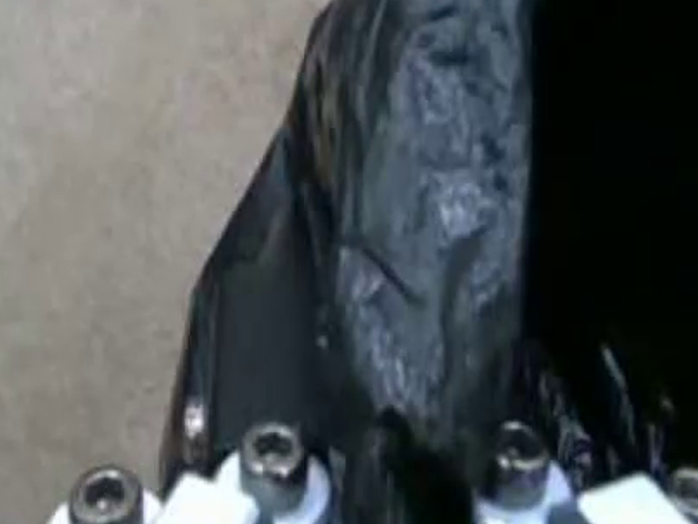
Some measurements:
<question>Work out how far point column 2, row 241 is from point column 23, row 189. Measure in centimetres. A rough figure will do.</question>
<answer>Roughly 3 centimetres.</answer>
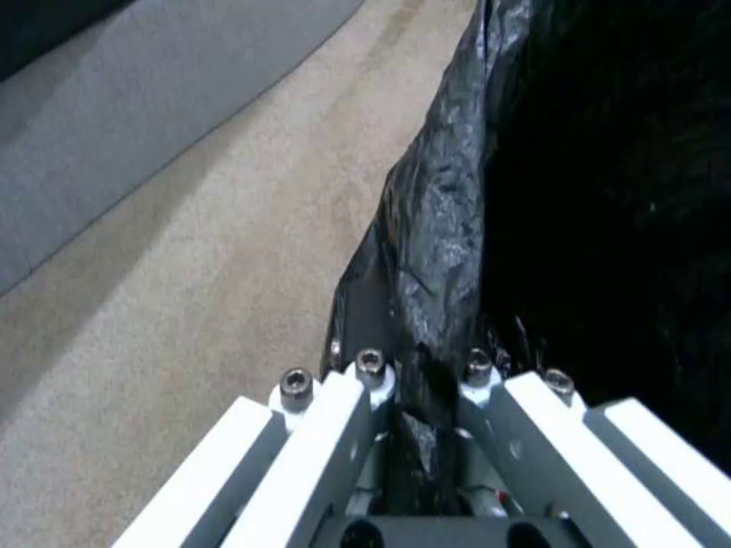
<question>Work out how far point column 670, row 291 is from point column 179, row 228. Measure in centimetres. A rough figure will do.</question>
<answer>Roughly 53 centimetres.</answer>
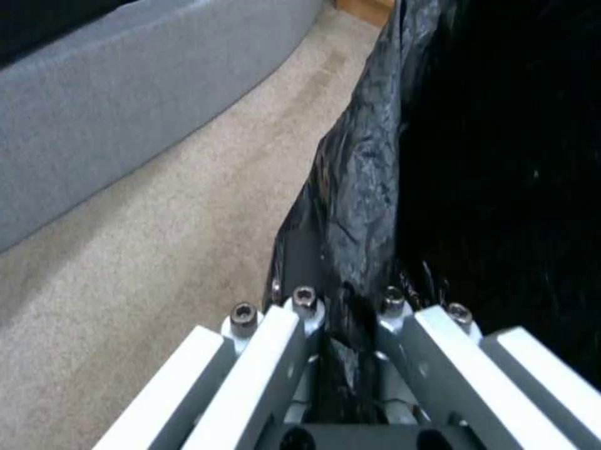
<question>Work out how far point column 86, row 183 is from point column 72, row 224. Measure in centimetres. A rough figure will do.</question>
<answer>Roughly 5 centimetres.</answer>
